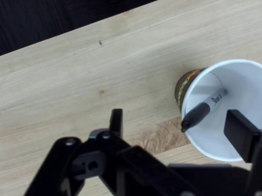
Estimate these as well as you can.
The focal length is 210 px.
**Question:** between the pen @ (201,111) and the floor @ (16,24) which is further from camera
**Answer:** The floor

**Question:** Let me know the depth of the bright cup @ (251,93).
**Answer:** 20.3 cm

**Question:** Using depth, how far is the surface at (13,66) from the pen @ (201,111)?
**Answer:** 24.2 cm

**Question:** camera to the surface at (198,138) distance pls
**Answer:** 19.0 cm

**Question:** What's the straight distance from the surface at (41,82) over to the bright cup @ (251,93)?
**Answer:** 24.9 cm

